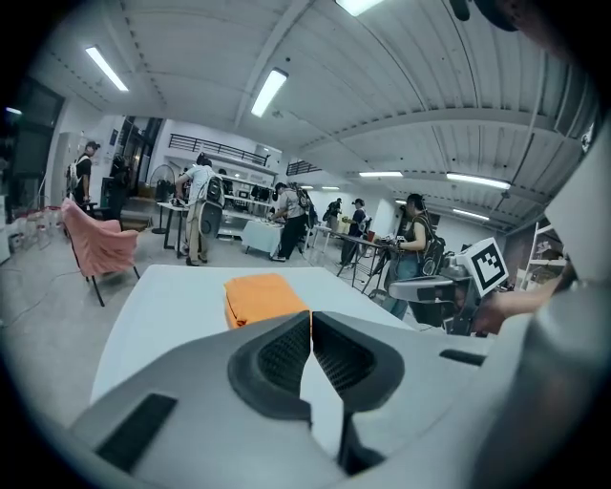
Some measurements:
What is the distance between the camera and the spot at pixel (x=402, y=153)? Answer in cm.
approximately 251.1 centimeters
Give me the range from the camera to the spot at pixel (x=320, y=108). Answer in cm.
approximately 197.2 centimeters
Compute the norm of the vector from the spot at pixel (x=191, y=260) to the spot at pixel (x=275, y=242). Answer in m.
approximately 1.370 meters
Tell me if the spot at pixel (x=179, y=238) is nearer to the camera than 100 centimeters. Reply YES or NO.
NO
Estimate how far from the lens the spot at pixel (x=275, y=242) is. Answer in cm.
approximately 253.7 centimeters
